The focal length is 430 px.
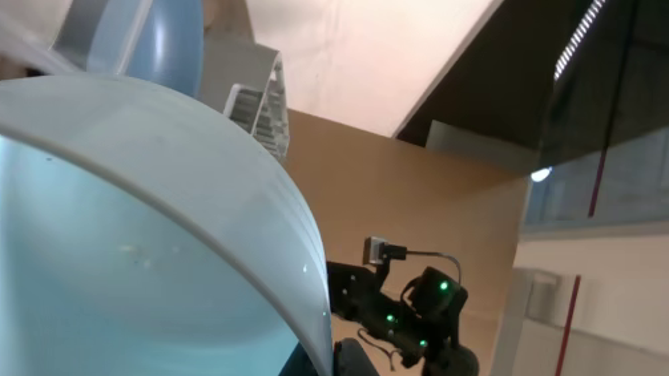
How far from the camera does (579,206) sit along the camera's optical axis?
296.4 cm

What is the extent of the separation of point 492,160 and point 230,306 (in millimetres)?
1199

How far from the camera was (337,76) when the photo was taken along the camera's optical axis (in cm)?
94.0

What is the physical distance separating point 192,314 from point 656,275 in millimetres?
3027

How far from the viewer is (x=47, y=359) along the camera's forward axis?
14.0cm

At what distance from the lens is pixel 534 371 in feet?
10.97

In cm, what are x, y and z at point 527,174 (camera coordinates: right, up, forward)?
(54.9, 3.7, 124.6)

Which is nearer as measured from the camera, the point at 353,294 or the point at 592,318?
the point at 353,294

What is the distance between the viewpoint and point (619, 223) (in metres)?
2.66

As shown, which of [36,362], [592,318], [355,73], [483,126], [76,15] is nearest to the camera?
[36,362]

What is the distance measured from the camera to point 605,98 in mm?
2450

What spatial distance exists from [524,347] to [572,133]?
5.785 feet

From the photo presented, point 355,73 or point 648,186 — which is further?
point 648,186

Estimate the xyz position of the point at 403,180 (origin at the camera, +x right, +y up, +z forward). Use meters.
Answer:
(0.191, 0.021, 1.212)

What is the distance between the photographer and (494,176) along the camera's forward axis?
1.24 meters

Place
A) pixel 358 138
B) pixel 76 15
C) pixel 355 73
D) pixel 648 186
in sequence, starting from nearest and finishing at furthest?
1. pixel 76 15
2. pixel 355 73
3. pixel 358 138
4. pixel 648 186

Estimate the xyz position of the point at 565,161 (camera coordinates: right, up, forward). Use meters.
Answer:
(1.587, 0.181, 3.005)

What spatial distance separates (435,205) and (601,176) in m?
2.14

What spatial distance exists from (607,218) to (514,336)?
1.26 m

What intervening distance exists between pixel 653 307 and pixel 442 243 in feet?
6.83

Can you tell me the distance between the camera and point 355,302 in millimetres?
567

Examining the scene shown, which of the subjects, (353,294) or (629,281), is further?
(629,281)

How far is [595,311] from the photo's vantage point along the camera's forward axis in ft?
9.41
